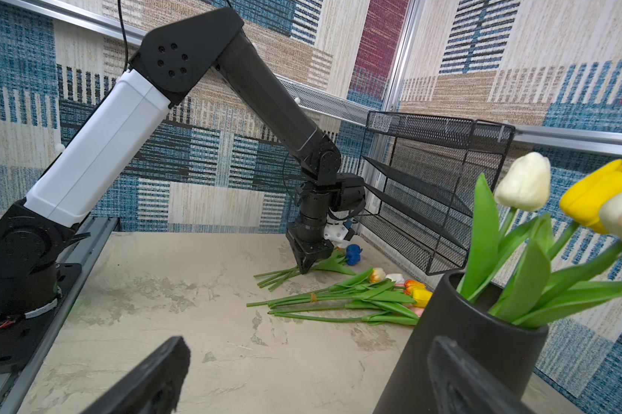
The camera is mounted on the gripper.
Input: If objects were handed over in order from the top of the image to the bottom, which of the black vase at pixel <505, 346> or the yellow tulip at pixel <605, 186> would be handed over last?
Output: the black vase
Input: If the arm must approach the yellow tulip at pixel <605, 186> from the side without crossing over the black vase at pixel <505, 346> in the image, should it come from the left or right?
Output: right
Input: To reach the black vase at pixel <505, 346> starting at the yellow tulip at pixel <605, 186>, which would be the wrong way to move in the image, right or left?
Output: right
